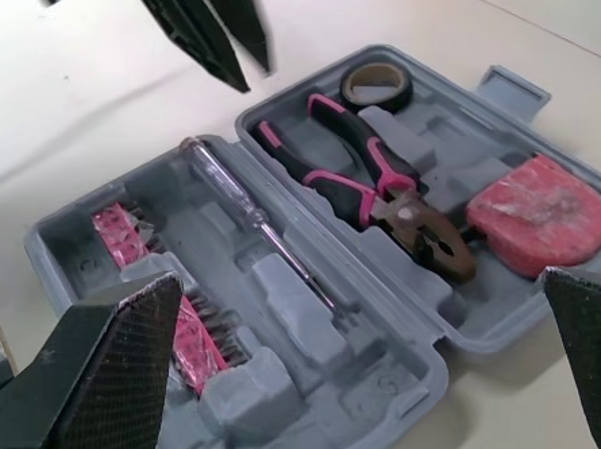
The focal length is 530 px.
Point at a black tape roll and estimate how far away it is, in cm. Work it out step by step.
Pixel: (380, 85)
Opposite edges: (340, 83), (412, 88)
Apparent size = √((412 - 340)² + (88 - 83)²) = 72 px
Physical size ≈ 4.5 cm
Distance from the camera = focal length × physical size / apparent size = 530 × 4.5 / 72 = 33.1 cm
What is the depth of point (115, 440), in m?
0.069
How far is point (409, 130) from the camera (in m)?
0.305
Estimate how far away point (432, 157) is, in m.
0.283
